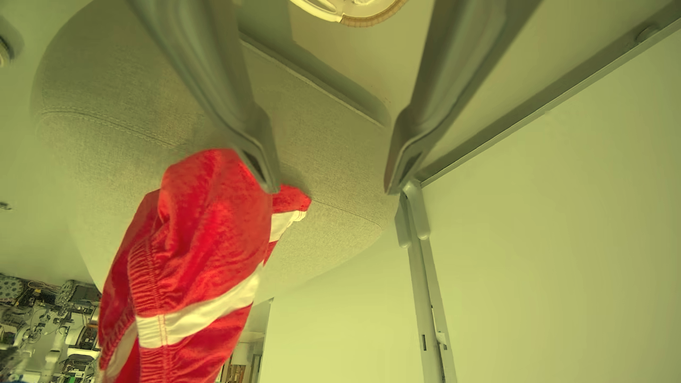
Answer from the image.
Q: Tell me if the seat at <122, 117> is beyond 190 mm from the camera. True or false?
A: true
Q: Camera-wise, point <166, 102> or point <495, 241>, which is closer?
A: point <166, 102>
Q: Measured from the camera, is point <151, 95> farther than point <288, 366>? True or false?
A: false
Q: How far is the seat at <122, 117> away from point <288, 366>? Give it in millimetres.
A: 1031 mm
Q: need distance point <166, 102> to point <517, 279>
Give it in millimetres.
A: 612 mm
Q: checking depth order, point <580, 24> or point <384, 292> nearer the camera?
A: point <580, 24>
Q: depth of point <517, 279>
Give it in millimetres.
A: 476 mm
